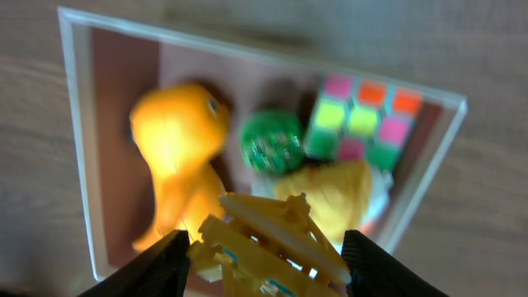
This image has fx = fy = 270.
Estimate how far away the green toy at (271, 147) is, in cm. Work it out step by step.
Real span ≈ 4.8 cm
Edge pixels: (269, 110), (274, 173)
Span in pixels = √((274 − 269)² + (173 − 110)²) = 63 px
Distance from the camera = focal length × real span / span in pixels = 270 × 4.8 / 63 = 20.6 cm
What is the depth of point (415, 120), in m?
0.152
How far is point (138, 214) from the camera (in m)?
0.245
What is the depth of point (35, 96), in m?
0.259
